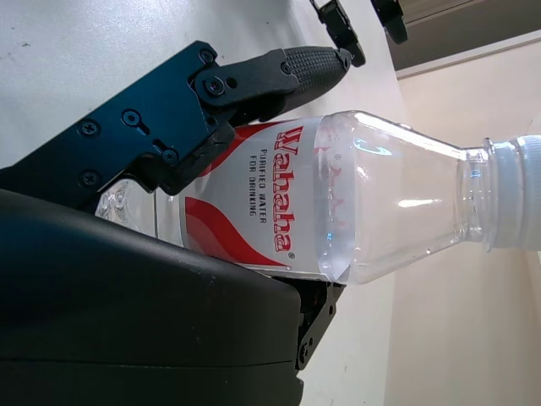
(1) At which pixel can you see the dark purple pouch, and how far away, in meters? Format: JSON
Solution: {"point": null, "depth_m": null}
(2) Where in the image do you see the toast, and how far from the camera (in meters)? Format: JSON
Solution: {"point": null, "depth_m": null}
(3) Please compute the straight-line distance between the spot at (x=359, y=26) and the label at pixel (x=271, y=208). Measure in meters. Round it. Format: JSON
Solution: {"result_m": 0.63}
